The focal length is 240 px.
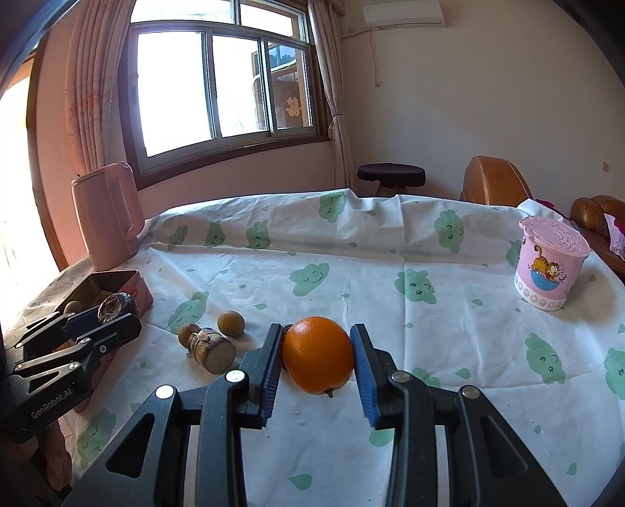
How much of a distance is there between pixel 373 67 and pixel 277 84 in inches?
40.12

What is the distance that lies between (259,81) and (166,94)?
2.614 ft

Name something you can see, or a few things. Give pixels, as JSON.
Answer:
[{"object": "window", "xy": [219, 78]}]

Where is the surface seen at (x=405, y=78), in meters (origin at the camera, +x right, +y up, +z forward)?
(0.858, 1.821, 1.627)

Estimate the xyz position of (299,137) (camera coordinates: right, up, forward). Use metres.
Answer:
(-0.138, 1.108, 1.805)

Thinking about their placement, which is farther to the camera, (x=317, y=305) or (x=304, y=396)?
(x=317, y=305)

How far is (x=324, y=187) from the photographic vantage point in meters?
2.215

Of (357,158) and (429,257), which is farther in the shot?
(357,158)

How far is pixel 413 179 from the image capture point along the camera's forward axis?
1726mm

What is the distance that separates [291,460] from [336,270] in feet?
0.714

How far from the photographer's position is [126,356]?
0.186 meters

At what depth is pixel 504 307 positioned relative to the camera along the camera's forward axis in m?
0.199

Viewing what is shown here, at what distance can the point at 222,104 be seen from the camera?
1.241 m

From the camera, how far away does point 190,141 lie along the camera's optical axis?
1163 mm

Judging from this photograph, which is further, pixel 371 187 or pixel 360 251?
pixel 371 187

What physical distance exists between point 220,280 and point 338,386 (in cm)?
24.3

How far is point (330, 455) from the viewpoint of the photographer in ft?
0.376

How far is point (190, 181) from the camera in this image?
1.160 meters
